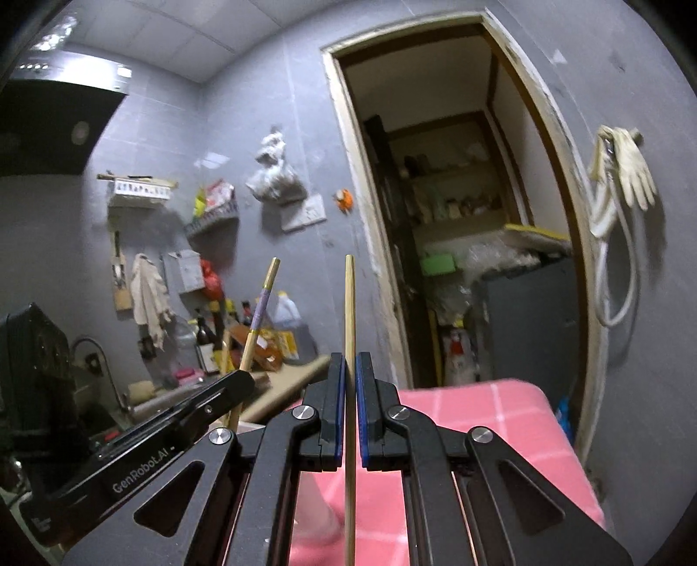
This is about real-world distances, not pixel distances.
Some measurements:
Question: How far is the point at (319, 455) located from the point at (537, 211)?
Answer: 1.829 m

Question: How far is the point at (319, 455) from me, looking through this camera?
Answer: 0.065 m

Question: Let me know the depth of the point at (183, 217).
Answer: 0.995 m

